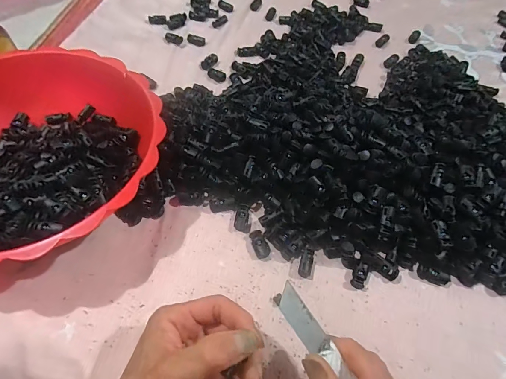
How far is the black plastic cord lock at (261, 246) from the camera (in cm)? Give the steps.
Opposite edges: (253, 230), (266, 258)
Physical size ~ 3.0 cm
Apparent size = sqrt((266 - 253)**2 + (258 - 230)**2) = 31 px
Focal length ~ 320 px
Depth = focal length * physical size / apparent size = 320 * 3.0 / 31 = 31.0 cm
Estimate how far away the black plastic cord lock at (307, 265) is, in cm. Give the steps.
Opposite edges: (309, 248), (303, 278)
Physical size ~ 2.9 cm
Apparent size = sqrt((309 - 303)**2 + (278 - 248)**2) = 31 px
Depth = focal length * physical size / apparent size = 320 * 2.9 / 31 = 29.9 cm
